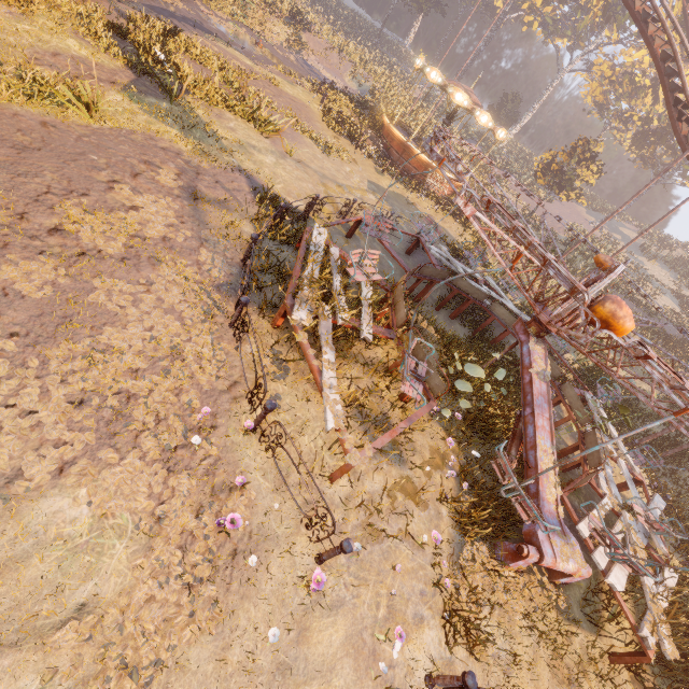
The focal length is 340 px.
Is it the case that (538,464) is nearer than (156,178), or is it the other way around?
(538,464)

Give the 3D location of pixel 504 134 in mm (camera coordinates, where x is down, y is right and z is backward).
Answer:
(-13441, 10209, -22000)

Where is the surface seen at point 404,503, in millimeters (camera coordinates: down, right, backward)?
(2695, 1014, -5848)

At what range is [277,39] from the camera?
30000 millimetres

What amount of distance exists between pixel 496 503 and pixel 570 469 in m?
3.86

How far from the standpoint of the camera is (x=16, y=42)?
328 inches

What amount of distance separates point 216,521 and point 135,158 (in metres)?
7.93

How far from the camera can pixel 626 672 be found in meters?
6.20

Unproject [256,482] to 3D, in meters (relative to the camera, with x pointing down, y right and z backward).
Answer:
(1.89, -1.20, -4.71)

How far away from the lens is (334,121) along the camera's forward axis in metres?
20.5

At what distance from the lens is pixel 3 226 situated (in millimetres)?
5016

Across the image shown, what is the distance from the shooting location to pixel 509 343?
1364 cm

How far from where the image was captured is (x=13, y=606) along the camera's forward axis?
3.03m

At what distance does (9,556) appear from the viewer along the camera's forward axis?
3121mm

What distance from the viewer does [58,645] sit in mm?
2975

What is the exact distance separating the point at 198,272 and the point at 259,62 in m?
21.8

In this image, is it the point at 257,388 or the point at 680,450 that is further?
the point at 680,450

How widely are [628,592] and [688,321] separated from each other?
3563cm

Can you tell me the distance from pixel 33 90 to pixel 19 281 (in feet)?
18.6

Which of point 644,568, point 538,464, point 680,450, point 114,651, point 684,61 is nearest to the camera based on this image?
point 114,651

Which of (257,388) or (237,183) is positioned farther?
(237,183)

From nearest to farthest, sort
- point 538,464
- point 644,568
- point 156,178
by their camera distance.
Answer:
point 644,568 < point 538,464 < point 156,178

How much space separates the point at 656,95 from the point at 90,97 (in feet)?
197
